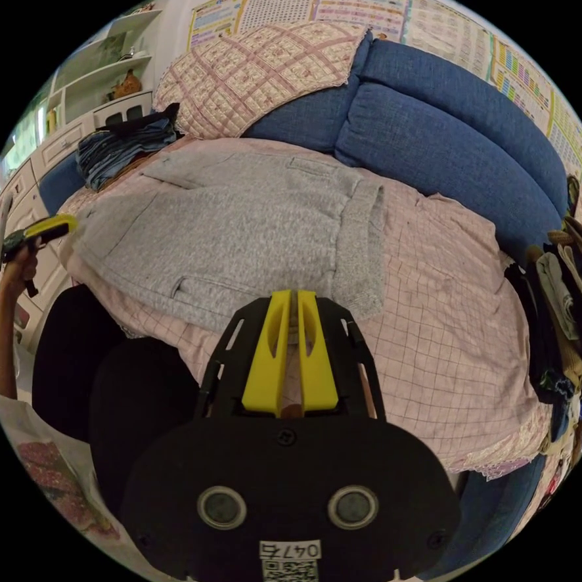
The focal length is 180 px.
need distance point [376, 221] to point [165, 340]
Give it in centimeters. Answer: 50.7 centimeters.
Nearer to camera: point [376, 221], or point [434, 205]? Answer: Point [376, 221].
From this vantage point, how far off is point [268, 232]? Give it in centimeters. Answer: 34.0 centimeters.
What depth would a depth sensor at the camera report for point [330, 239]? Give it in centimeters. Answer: 34.4 centimeters.
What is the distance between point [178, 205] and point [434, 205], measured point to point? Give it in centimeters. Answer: 88.9 centimeters.
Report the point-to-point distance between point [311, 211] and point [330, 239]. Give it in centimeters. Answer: 7.7 centimeters.
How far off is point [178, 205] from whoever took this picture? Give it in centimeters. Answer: 37.9 centimeters.
